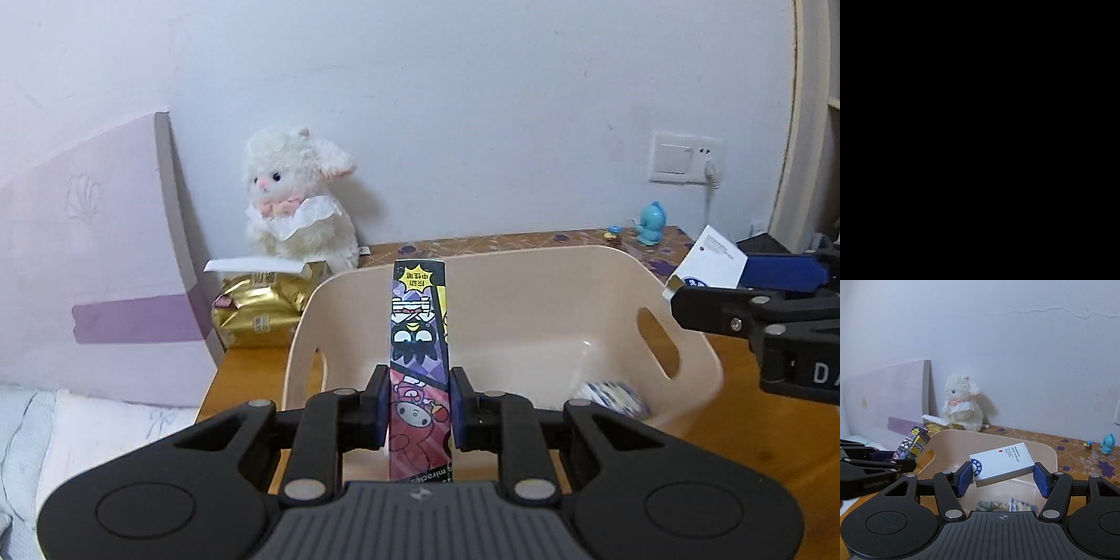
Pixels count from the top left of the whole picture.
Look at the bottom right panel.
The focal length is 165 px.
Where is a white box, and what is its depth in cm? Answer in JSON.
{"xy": [1002, 464], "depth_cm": 14.3}
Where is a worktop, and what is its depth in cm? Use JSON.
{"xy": [1081, 458], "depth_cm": 49.1}
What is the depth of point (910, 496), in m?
0.064
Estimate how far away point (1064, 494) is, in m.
0.073
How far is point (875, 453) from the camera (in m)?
0.169
